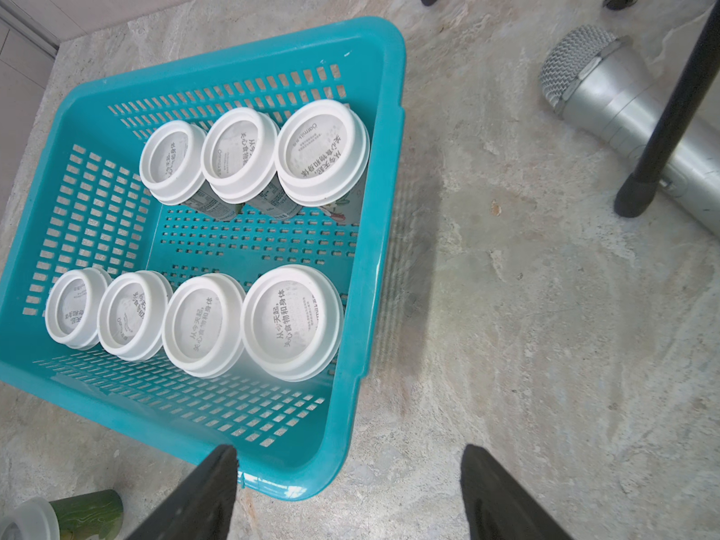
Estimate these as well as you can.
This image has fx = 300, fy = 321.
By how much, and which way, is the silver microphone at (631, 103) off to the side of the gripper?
Right by 17.7 cm.

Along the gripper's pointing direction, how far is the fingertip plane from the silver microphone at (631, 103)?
About 15.8 cm.

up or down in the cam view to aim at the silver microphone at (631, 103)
Up.

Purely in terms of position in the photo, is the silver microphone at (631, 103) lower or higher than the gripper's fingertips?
Higher.

